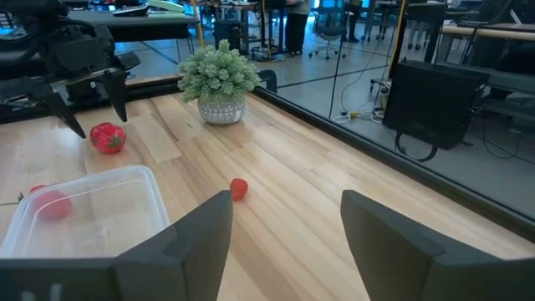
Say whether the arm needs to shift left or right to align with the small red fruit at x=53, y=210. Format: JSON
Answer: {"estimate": "left"}
